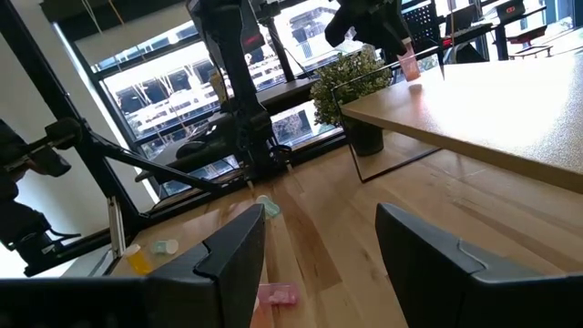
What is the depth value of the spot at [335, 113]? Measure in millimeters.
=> 593 mm, roughly.
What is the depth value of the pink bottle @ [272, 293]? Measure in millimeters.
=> 354 mm, roughly.
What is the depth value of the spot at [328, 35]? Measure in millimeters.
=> 465 mm, roughly.
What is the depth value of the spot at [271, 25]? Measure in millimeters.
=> 1453 mm, roughly.
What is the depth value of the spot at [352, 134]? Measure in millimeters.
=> 638 mm, roughly.
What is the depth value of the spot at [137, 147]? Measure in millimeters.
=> 3296 mm, roughly.
